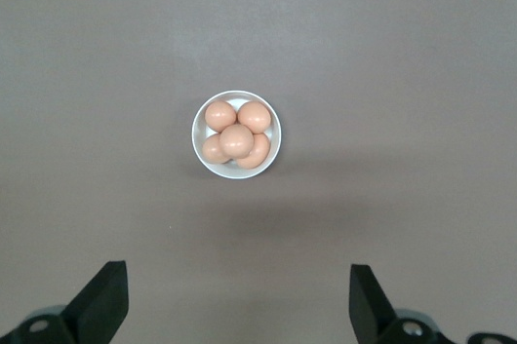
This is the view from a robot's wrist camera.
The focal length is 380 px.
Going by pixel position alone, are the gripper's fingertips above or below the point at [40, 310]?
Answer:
Above
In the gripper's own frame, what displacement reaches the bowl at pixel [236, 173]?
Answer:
Left: 27 mm, down: 35 mm and forward: 355 mm
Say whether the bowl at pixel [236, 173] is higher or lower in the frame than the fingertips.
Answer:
Higher
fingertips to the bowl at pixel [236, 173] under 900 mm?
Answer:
Yes
